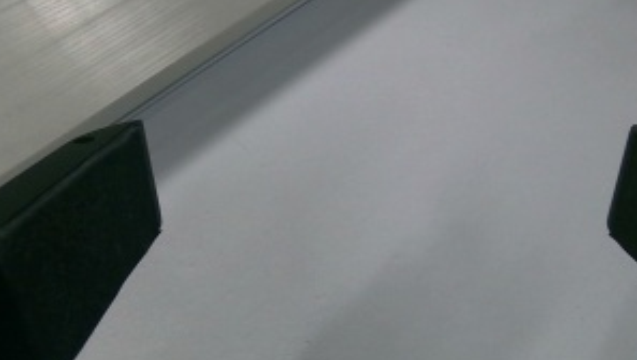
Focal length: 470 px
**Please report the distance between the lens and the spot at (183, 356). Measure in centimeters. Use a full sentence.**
In this image, the depth of the spot at (183, 356) is roughly 15.9 cm.

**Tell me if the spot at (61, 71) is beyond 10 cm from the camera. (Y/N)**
Y.

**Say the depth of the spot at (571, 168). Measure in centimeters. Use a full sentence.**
The camera is separated from the spot at (571, 168) by 17.8 cm.

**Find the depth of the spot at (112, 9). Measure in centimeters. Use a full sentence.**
Relative to the camera, the spot at (112, 9) sits at a depth of 25.5 cm.

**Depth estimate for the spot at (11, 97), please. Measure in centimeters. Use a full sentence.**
In this image, the depth of the spot at (11, 97) is roughly 22.3 cm.

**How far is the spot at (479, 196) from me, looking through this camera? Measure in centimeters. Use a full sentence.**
The spot at (479, 196) has a depth from the camera of 17.7 cm.

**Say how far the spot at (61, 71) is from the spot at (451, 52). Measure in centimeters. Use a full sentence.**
From the spot at (61, 71) to the spot at (451, 52) it is 19.0 cm.

